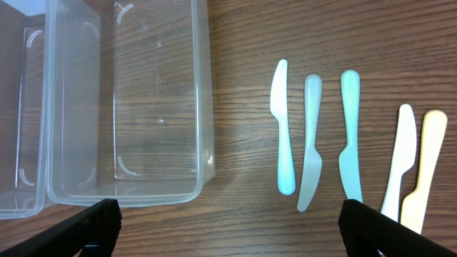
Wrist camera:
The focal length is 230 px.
> The white plastic utensil at (403, 157): left or right of the hand?
right
> tool tip to the container at (129, 146), distance please
[meters] A rough figure will do. Digits only.
0.30
> How far does the hand have to reach forward to get level with the white plastic utensil at (403, 157)? [meters] A rough figure will do. Digits only.
0.16
